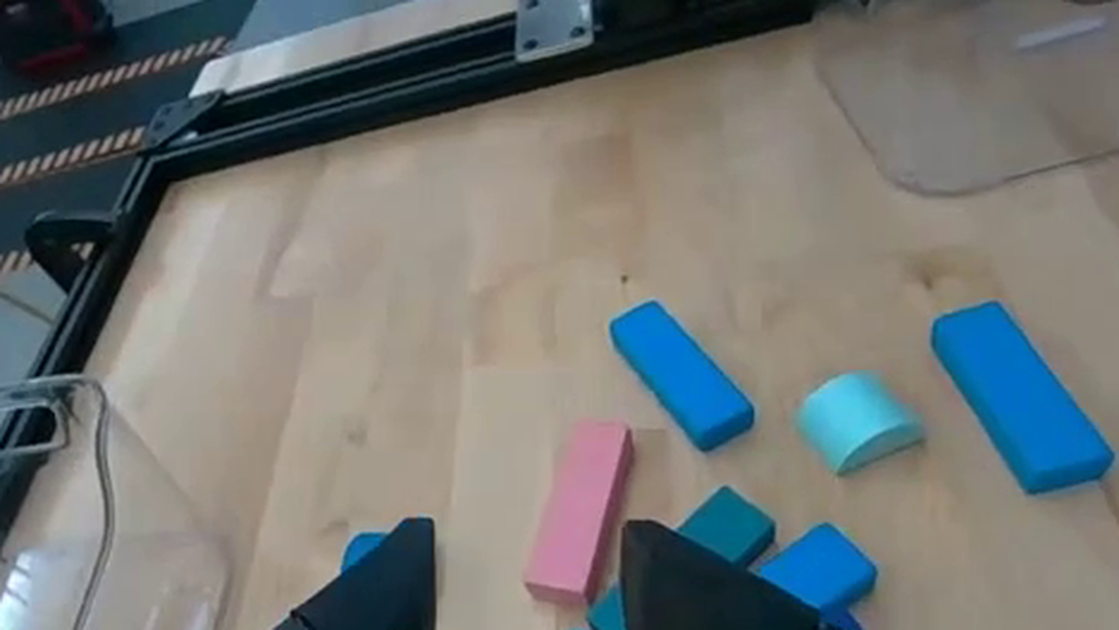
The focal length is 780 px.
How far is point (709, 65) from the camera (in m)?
0.465
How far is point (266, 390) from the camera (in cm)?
41.7
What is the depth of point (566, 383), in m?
0.356
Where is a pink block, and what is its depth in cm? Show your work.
Pixel: (595, 461)
Edge pixels: (546, 501), (608, 519)
Span in the image = √((608 − 546)² + (519 − 501)²) = 65 px
Real span ≈ 2.5 cm
Distance from the camera = focal length × real span ÷ span in the image = 780 × 2.5 ÷ 65 = 30.0 cm
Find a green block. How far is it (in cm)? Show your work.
Pixel: (728, 526)
Edge pixels: (700, 507), (762, 551)
Span in the image = √((762 − 700)² + (551 − 507)²) = 76 px
Real span ≈ 2.6 cm
Distance from the camera = focal length × real span ÷ span in the image = 780 × 2.6 ÷ 76 = 26.7 cm
